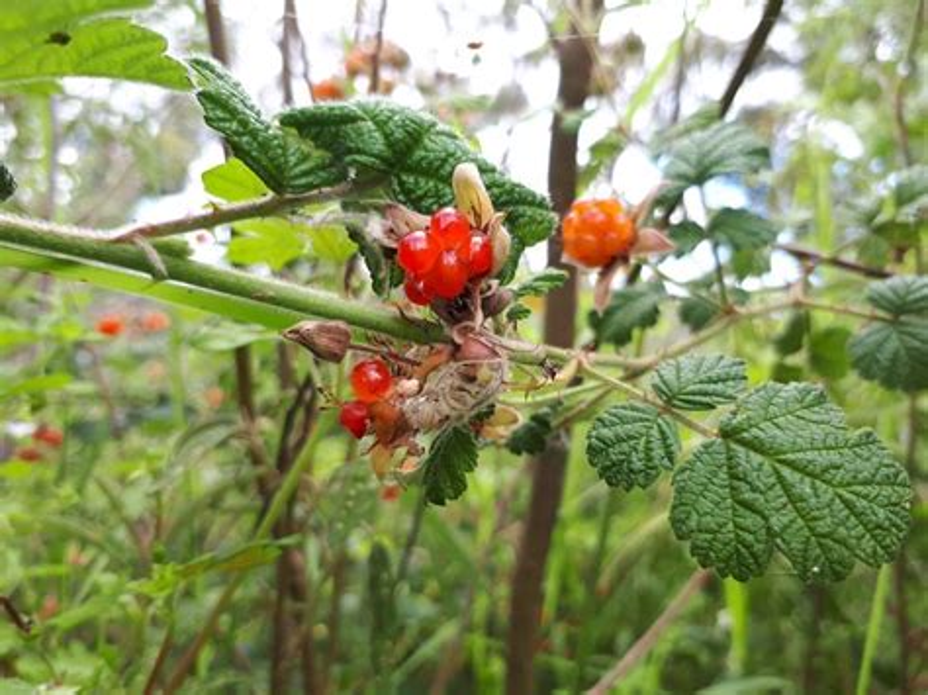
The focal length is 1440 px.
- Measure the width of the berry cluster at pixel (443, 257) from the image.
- roughly 0.5 inches
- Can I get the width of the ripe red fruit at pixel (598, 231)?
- roughly 0.5 inches
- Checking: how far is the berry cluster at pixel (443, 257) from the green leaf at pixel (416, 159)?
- roughly 0.9 inches
